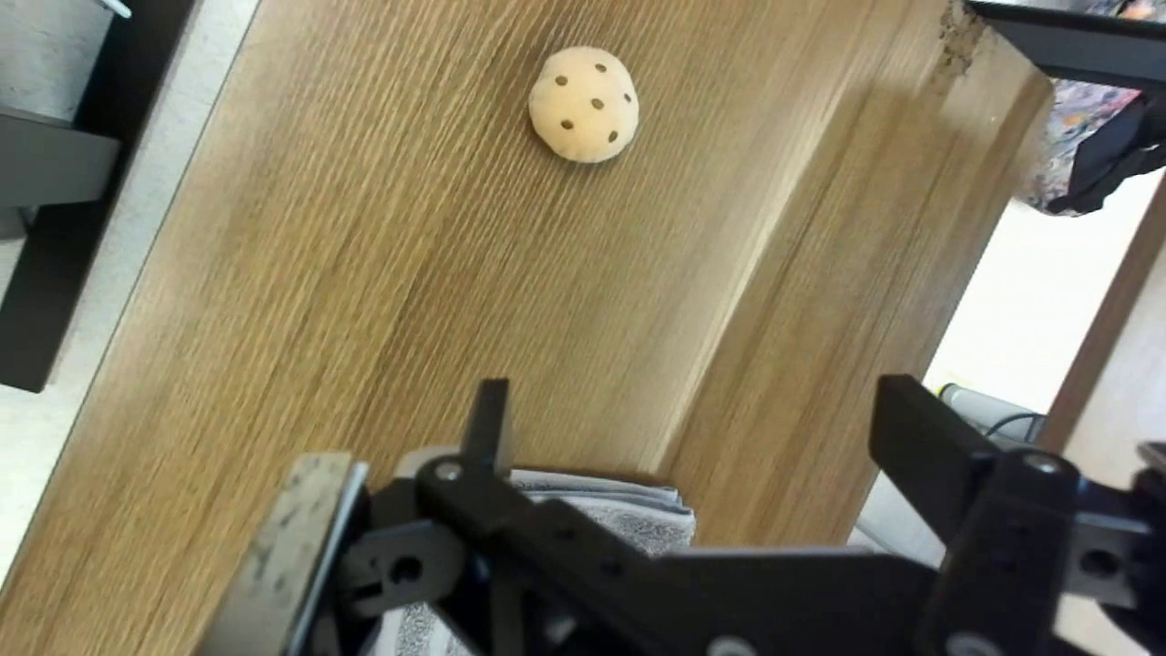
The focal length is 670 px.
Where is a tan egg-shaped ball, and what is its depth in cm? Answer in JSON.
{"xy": [585, 101], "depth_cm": 29.9}
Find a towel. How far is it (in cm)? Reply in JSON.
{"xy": [641, 511], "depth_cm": 39.6}
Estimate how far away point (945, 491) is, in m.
0.132
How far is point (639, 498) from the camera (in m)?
0.395
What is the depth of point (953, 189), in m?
0.439
